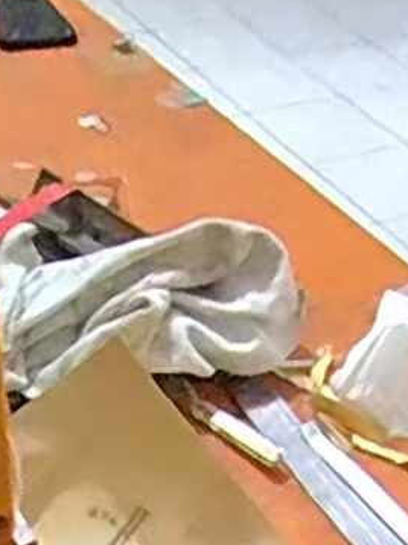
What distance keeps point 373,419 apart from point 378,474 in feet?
0.13

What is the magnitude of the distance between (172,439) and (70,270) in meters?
0.16

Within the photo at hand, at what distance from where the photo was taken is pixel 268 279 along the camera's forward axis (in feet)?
2.02

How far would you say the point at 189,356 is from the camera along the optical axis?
0.58 meters

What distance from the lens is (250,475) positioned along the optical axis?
55.5 centimetres

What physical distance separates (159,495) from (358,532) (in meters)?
0.11

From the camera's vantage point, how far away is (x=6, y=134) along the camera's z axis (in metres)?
0.91

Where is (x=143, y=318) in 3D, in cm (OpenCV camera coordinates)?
(-3.2, 2.5, 56.9)

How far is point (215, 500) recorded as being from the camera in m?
0.48

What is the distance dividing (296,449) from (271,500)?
38 millimetres

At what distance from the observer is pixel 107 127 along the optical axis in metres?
0.89

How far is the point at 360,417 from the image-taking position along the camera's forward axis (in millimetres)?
584

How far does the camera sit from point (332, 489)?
21.50 inches

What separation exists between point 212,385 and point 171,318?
0.165ft

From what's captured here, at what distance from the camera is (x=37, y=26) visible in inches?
42.40

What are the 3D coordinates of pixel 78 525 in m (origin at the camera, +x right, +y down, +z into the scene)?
(-0.059, 0.119, 0.492)

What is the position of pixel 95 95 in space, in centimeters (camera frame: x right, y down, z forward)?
(-9.5, -15.5, 95.9)
